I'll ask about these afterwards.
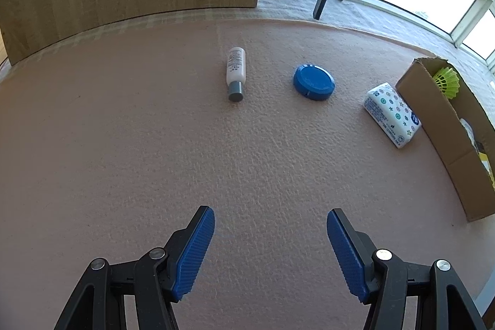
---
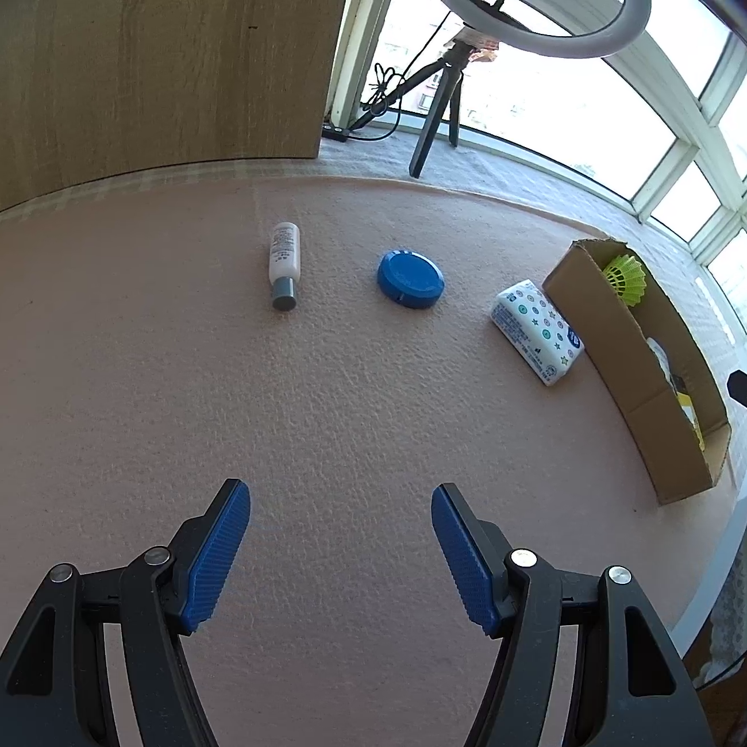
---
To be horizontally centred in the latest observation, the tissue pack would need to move left.
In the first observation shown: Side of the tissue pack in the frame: right.
